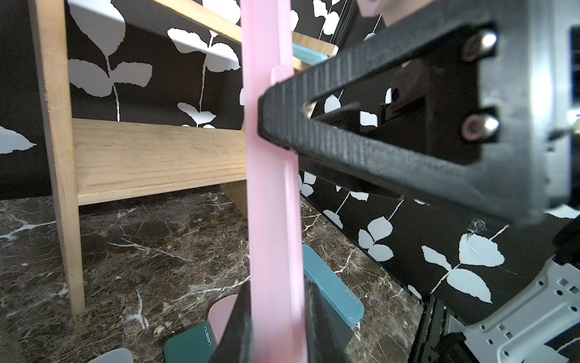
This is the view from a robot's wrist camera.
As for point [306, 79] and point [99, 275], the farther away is point [99, 275].
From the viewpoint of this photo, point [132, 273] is 38.3 cm away.
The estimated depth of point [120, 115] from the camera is 48.7 cm.
